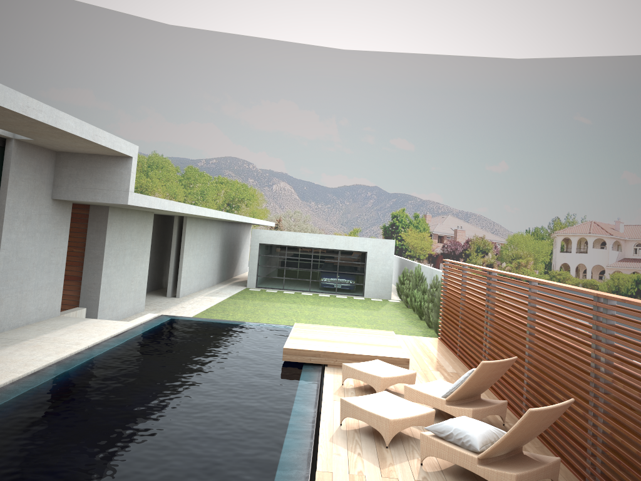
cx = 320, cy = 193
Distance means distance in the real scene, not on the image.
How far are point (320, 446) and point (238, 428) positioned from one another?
931mm

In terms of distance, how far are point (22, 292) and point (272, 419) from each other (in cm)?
614

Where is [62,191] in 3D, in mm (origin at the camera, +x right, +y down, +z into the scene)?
(-4957, -52, 10644)

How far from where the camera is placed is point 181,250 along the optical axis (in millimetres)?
20285

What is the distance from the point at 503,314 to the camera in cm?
797

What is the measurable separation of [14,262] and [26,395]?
4.00 metres

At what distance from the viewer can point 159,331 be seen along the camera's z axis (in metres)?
10.6

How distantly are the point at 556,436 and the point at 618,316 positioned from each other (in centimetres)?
171

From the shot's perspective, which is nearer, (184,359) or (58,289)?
(184,359)

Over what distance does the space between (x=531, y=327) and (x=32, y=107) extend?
6.87 metres

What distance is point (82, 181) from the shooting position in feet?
34.9

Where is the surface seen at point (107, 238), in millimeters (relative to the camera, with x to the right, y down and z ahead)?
(-5160, 1071, 13391)

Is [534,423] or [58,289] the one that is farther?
[58,289]

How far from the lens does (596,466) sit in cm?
495

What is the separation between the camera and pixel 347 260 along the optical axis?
85.9 ft

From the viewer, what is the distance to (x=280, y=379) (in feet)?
25.6

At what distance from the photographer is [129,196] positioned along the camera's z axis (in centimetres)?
1066

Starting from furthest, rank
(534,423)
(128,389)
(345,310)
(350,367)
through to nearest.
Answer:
1. (345,310)
2. (350,367)
3. (128,389)
4. (534,423)

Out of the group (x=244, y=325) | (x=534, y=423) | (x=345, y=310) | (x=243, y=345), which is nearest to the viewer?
(x=534, y=423)

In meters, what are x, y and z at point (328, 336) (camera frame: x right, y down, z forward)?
(0.14, 2.58, 10.03)

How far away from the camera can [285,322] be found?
1659 cm

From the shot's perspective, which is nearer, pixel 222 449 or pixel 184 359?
pixel 222 449

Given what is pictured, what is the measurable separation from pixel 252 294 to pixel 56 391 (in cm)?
1724
